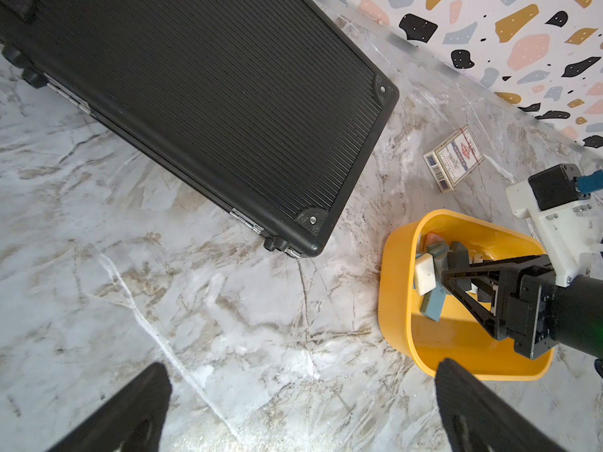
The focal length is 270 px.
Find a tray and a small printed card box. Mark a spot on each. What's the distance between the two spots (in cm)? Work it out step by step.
Tray: pixel (397, 304), depth ≈ 27.9 cm
Small printed card box: pixel (454, 157), depth ≈ 37.7 cm
Difference across the image ≈ 20.1 cm
Depth difference = 37.7 − 27.9 = 9.8 cm
Total distance = √(difference across the image² + depth difference²) = √(20.1² + 9.8²) = 22.4 cm
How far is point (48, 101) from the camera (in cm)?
22.8
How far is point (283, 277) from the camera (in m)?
0.285
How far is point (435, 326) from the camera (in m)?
0.350
